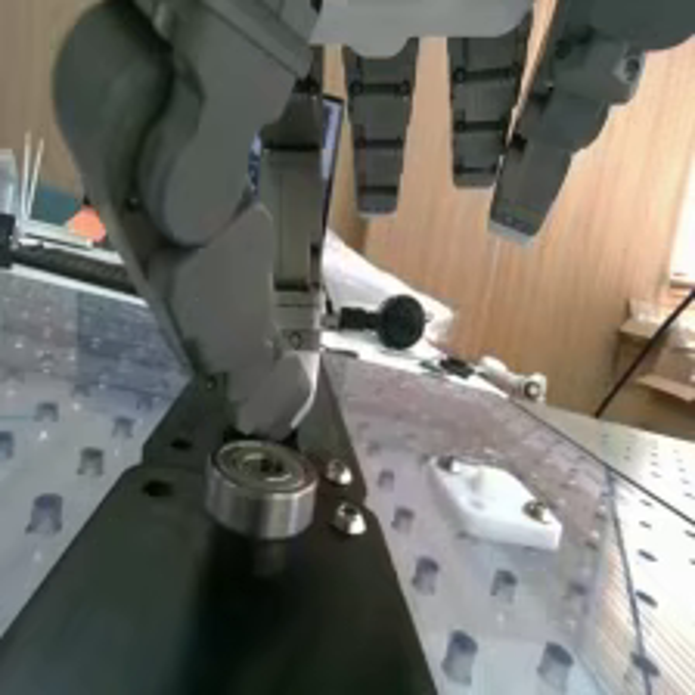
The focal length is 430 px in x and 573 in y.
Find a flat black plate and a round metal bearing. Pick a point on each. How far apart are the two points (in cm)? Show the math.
Flat black plate: pixel (203, 622), depth ≈ 7.3 cm
Round metal bearing: pixel (262, 494), depth ≈ 8.3 cm
Gap in the image plane ≈ 1.6 cm
Depth gap = 8.3 − 7.3 = 1.0 cm
Distance = √(gap in the image plane² + depth gap²) = √(1.6² + 1.0²) = 1.9 cm
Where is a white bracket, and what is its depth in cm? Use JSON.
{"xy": [501, 507], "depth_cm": 15.2}
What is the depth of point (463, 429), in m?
0.26
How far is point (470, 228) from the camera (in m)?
2.70
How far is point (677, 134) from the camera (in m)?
2.96
